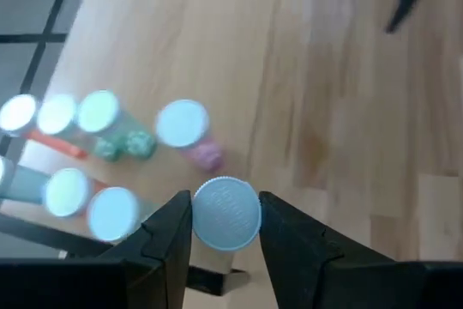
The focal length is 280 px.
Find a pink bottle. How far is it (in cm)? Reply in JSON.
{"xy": [182, 124], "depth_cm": 13.7}
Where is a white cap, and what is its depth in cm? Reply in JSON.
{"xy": [225, 201], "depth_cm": 10.1}
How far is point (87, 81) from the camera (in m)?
0.24
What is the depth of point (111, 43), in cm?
24.7
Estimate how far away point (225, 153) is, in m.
0.19
